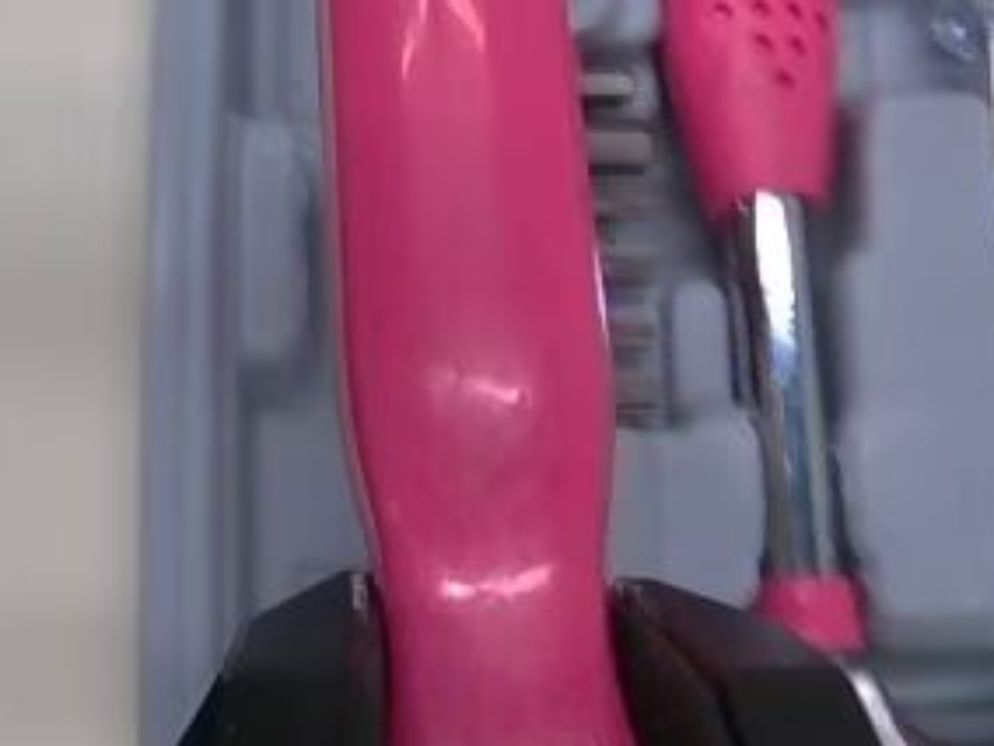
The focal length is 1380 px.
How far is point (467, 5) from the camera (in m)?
0.104
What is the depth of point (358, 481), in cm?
10.0
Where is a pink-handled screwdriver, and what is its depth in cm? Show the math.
Pixel: (474, 327)
Edges: (376, 572), (603, 551)
Span in the image = sqrt((603 - 376)**2 + (572 - 551)**2) = 228 px
True span ~ 1.6 cm
Depth = focal length * true span / span in the image = 1380 * 1.6 / 228 = 9.7 cm
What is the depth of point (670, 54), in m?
0.163
